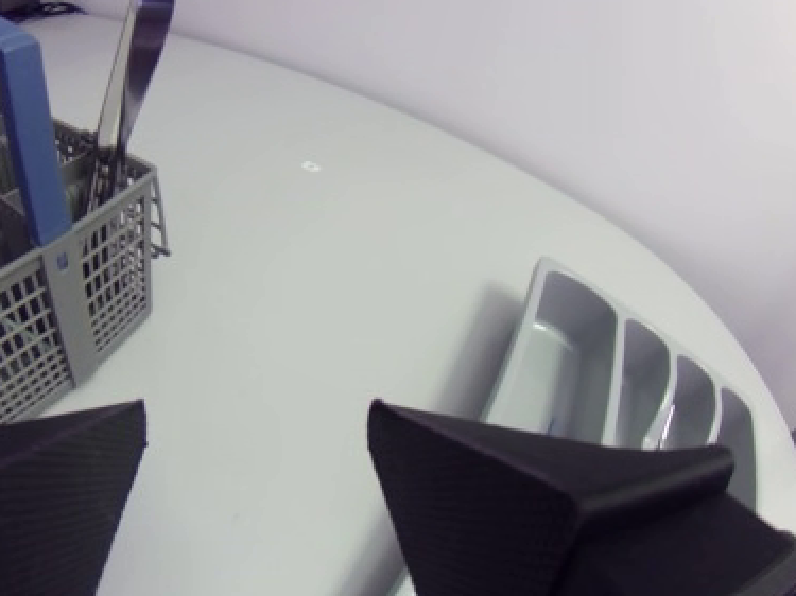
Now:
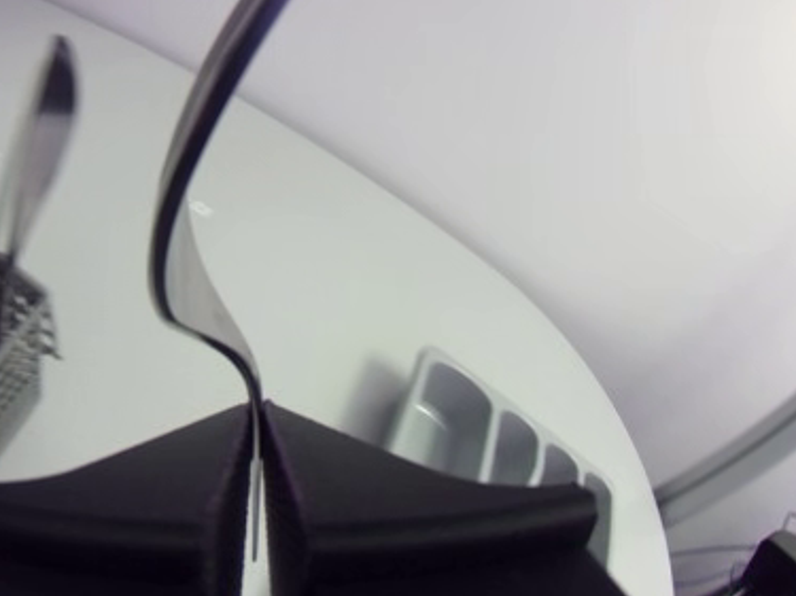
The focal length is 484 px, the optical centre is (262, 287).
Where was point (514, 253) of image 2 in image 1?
[618, 198]
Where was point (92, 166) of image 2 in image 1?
[196, 139]
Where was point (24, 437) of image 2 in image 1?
[128, 351]
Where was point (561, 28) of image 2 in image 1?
out of view
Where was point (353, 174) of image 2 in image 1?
[449, 138]
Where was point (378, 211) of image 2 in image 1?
[478, 166]
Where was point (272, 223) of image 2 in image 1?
[375, 176]
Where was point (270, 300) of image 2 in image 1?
[379, 234]
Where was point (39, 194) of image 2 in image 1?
[142, 64]
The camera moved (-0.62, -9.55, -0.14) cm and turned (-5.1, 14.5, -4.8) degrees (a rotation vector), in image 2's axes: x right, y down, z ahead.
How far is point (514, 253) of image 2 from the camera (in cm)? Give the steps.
Same point in image 1: (618, 198)
Lens distortion: too large to triangulate
Estimated depth ~ 66.0 cm
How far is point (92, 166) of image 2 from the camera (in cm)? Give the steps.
Same point in image 1: (196, 139)
Lens distortion: too large to triangulate
Estimated depth ~ 47.2 cm
